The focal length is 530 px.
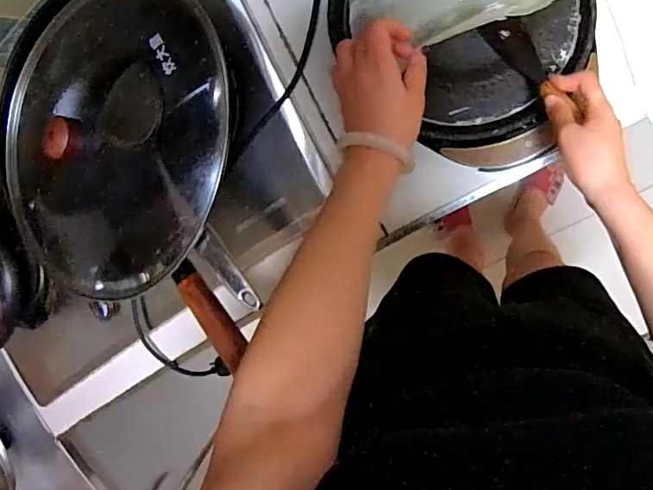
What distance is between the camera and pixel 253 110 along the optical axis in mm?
611

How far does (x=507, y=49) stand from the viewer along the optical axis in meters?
0.520

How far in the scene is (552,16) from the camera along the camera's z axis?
49.3 centimetres

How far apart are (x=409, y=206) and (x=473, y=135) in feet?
0.377

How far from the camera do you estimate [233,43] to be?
0.597 m

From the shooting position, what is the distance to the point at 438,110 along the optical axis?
550mm

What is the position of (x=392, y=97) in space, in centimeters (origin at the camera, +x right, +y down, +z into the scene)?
(5.0, -12.2, 42.8)

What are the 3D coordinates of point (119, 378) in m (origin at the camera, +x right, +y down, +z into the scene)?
(-0.321, 0.186, 0.738)

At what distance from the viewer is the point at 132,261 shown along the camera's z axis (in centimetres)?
56.7

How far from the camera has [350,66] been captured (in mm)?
448

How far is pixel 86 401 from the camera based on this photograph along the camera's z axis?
2.525 feet

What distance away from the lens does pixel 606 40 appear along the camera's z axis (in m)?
0.506

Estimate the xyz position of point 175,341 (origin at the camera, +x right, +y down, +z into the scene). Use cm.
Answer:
(-21.7, 12.8, 71.7)
